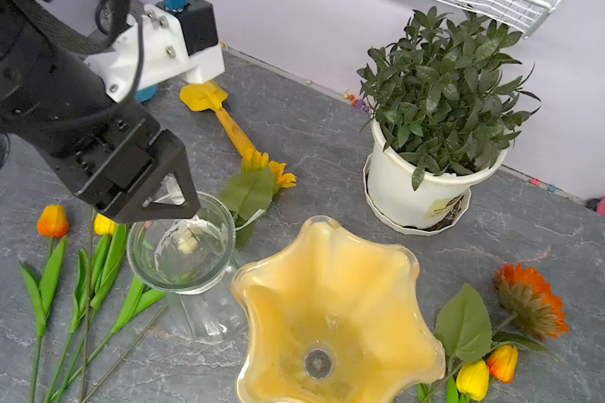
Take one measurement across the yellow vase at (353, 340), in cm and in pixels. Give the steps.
Physical span ~ 14.9 cm
Opposite edges: (232, 281), (433, 380)
Span in the image = sqrt((433 - 232)**2 + (380 - 281)**2) = 224 px
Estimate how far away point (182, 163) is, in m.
0.233
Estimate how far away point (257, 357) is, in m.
0.231
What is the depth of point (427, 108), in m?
0.358
